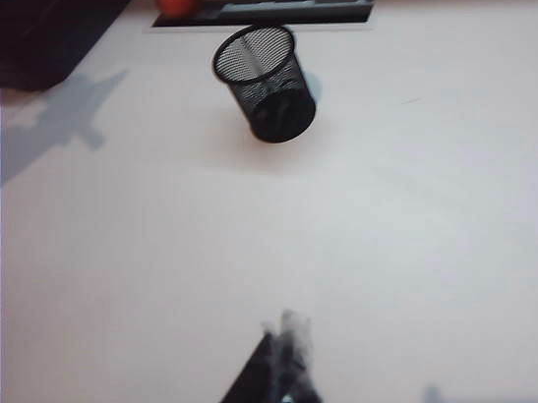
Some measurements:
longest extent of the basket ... 131 mm
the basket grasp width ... 79 mm
